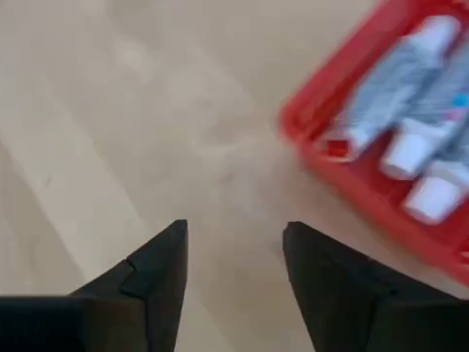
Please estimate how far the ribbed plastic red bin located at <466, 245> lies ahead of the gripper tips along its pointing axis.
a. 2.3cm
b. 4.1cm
b. 4.1cm
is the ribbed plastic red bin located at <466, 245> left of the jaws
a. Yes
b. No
b. No
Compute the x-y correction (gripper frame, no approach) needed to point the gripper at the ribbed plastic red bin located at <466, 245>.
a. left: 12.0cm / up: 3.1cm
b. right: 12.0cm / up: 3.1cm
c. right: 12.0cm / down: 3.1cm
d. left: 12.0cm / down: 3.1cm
c. right: 12.0cm / down: 3.1cm
